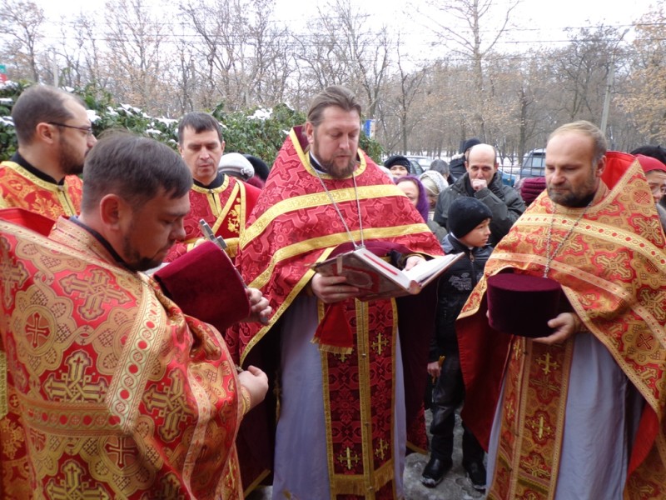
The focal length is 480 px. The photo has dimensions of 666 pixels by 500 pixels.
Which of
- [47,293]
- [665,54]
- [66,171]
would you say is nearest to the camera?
[47,293]

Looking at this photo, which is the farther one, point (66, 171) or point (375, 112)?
point (375, 112)

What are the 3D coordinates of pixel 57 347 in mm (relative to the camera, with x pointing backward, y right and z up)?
(-1196, -683, -243)

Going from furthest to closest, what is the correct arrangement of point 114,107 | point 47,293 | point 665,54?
point 665,54 → point 114,107 → point 47,293

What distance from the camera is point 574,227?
257cm

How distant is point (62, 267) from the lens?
1239 mm

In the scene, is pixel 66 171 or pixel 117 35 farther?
pixel 117 35

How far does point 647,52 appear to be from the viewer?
69.8ft

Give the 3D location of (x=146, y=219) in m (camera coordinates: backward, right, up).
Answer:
(-1.33, -0.51, 0.08)

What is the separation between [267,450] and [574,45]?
29.5 m

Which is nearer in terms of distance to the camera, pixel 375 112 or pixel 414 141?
pixel 375 112

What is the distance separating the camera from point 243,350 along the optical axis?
2.75m

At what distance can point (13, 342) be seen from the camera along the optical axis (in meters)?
1.29

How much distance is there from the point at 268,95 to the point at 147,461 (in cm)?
2523

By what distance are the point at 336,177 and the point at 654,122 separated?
26.8 metres

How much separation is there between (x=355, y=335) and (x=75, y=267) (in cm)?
173

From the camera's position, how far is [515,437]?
274 centimetres

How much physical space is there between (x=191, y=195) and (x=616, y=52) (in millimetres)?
27135

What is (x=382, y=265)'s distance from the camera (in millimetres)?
1951

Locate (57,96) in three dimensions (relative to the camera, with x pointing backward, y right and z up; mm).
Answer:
(-2414, -1377, 769)

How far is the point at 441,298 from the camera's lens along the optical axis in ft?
11.2

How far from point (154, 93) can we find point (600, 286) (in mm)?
28145

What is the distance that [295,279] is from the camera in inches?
98.9
